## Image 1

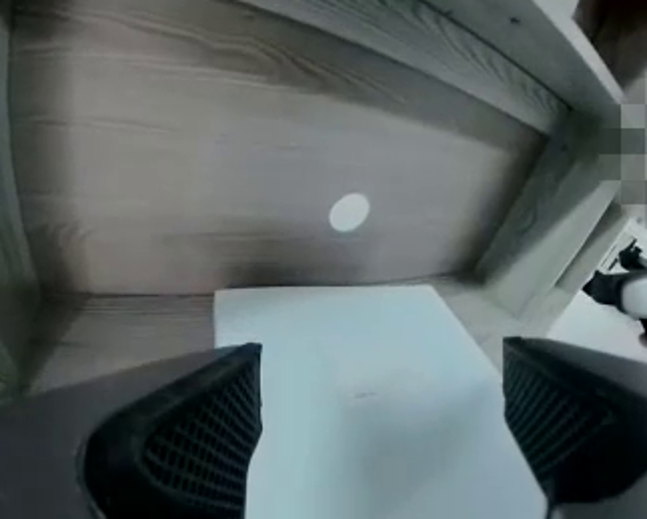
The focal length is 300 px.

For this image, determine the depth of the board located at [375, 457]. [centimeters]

18.9

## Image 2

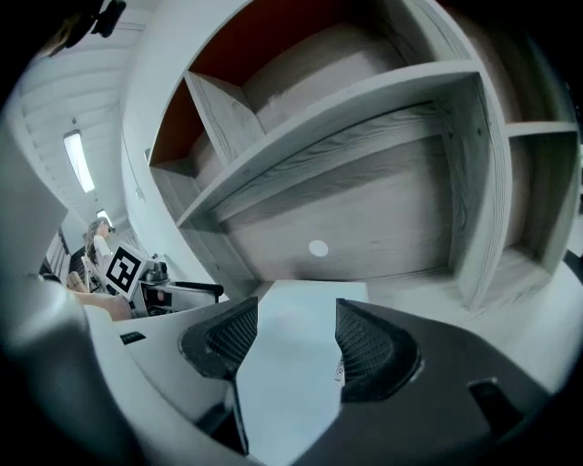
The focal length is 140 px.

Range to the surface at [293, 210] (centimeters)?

31.8

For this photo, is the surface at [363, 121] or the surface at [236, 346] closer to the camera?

surface at [236, 346]

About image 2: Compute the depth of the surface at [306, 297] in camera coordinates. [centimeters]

28.6

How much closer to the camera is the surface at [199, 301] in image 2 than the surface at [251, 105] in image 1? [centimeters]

5.7

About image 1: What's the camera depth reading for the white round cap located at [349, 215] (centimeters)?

33.0

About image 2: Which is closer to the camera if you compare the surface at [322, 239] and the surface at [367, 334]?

surface at [367, 334]

